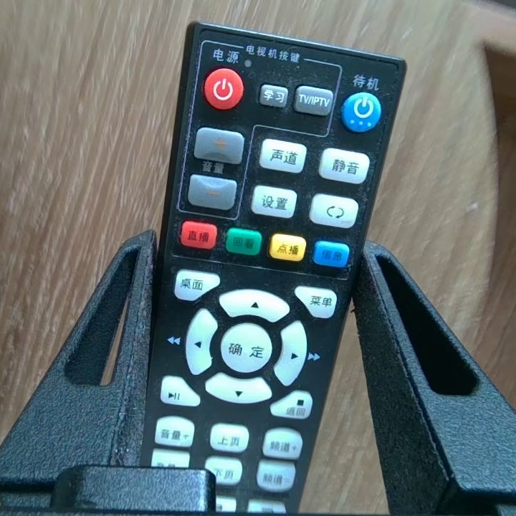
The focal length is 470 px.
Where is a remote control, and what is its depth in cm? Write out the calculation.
Location: (287, 102)
Edges: (157, 256), (351, 292)
Size in pixels = √((351 - 157)² + (292 - 256)²) = 197 px
Physical size ≈ 4.9 cm
Depth = focal length · physical size / size in pixels = 470 · 4.9 / 197 = 11.7 cm
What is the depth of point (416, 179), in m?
0.15
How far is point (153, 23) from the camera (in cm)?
14.8
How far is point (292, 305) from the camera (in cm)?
11.7
